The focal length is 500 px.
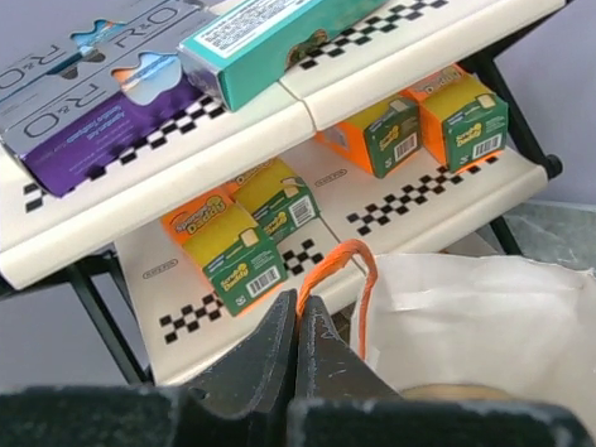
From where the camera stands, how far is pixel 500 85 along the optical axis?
0.536 m

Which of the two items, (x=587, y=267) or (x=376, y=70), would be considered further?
(x=587, y=267)

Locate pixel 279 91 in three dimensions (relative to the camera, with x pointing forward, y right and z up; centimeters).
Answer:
(37.8, -1.3, 9.9)

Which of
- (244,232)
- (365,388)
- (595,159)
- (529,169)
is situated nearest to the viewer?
(365,388)

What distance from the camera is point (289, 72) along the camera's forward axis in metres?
0.394

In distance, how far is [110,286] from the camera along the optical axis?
2.064ft

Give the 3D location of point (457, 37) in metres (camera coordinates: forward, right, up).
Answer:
(0.372, 0.121, 0.140)

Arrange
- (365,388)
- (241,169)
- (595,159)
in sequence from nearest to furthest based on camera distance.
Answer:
(365,388)
(241,169)
(595,159)

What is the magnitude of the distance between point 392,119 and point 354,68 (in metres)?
0.189

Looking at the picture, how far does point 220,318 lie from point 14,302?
260 millimetres

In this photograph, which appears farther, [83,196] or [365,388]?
[83,196]

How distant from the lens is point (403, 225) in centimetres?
52.6

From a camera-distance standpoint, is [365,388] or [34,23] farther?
[34,23]

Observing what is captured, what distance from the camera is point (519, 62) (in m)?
0.681

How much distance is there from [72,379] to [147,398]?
0.719m

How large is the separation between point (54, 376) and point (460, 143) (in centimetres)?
57.4

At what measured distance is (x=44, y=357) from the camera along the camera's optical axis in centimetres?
62.3

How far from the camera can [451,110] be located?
1.732ft

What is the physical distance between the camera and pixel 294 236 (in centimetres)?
55.6

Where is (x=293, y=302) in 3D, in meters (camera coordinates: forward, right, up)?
(0.134, -0.001, -0.021)

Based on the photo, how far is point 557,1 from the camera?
0.384m

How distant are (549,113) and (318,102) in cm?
51.5

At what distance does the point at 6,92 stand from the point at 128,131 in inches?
4.63
